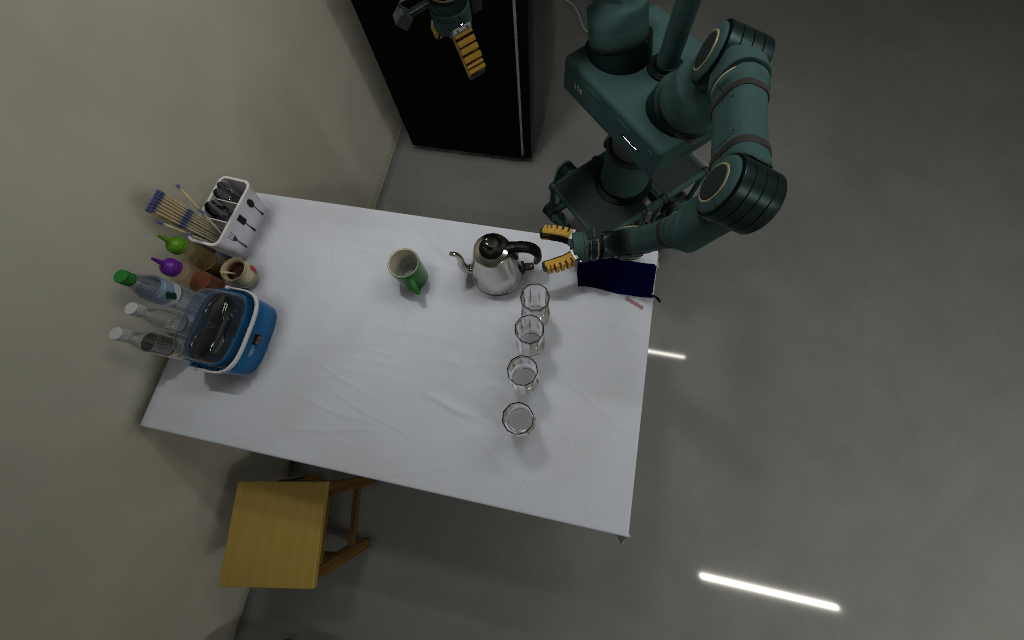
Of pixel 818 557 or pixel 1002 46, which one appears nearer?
pixel 818 557

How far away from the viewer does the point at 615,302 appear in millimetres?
1015

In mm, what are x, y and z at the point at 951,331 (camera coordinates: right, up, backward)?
(1838, -48, -1666)

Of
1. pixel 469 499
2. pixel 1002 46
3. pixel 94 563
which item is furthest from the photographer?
pixel 1002 46

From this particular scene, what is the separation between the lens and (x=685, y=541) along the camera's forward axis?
1509 millimetres

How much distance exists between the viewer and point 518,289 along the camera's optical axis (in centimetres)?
104.2

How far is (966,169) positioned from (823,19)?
107.7cm

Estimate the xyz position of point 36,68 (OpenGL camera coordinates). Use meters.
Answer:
(-0.868, 0.459, -0.727)

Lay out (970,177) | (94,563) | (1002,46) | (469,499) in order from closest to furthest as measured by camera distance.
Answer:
(469,499) < (94,563) < (970,177) < (1002,46)

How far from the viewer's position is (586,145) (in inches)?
80.53

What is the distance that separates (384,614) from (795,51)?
10.819ft

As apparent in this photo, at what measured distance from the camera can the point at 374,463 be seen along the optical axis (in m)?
0.94

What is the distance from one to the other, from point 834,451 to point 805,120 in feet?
5.24

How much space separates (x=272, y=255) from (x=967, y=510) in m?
2.55

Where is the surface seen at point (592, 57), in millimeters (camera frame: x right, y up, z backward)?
(200, 652, -989)

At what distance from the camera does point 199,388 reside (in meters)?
1.02

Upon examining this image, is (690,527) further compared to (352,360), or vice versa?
(690,527)

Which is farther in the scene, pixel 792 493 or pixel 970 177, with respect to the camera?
pixel 970 177

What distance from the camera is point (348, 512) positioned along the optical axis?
5.296 ft

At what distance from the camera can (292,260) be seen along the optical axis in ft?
3.64

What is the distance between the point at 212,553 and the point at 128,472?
1.687 ft

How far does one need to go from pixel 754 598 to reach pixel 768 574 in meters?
0.10

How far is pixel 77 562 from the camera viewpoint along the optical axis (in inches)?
36.81
